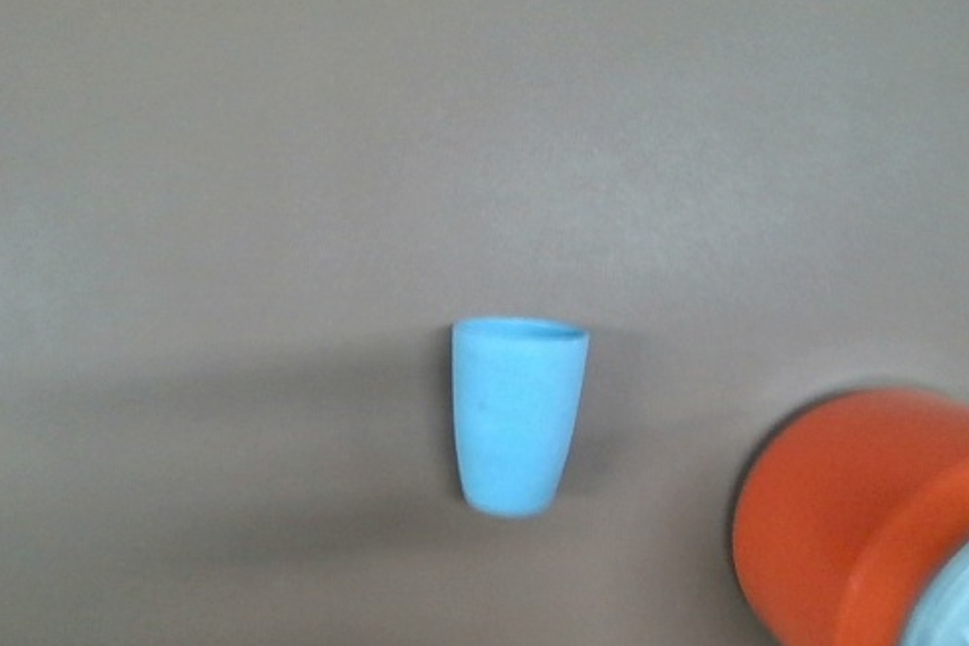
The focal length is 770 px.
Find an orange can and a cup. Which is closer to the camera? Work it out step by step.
Orange can: pixel (928, 543), depth ~ 30.3 cm
Cup: pixel (518, 365), depth ~ 40.6 cm
Compare the depths: 30.3 < 40.6
Answer: orange can
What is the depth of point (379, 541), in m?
0.501
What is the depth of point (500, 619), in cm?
51.0
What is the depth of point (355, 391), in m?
0.481
